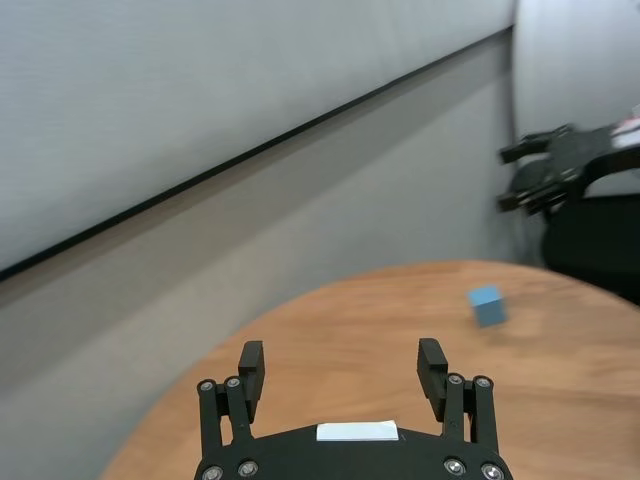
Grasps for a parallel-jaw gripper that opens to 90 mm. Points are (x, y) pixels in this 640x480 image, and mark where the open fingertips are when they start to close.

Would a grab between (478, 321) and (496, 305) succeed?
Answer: No

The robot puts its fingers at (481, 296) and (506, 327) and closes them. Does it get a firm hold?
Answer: Yes

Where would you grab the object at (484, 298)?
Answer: [[464, 318], [512, 305]]

